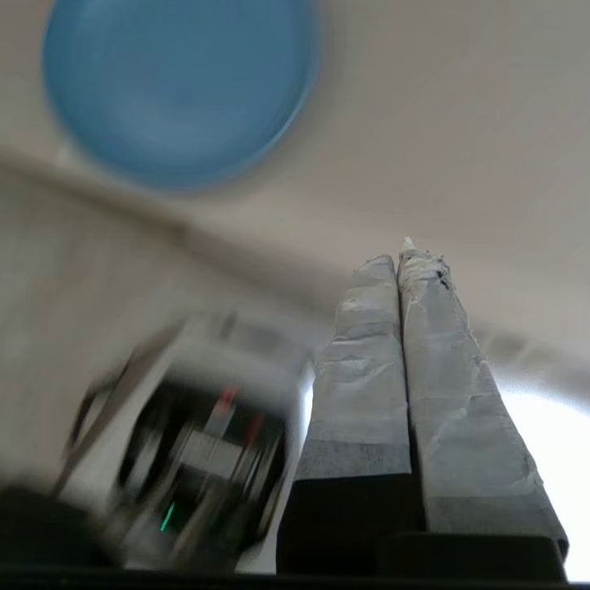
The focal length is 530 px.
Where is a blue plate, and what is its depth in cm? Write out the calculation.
Pixel: (182, 74)
Edge pixels: (47, 94), (308, 94)
Span in pixels = 308 - 47 = 261 px
Physical span ≈ 18.2 cm
Depth = focal length * physical span / span in pixels = 530 * 18.2 / 261 = 37.0 cm
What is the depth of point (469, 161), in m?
0.35
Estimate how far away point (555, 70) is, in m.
0.35
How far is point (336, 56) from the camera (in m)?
0.36
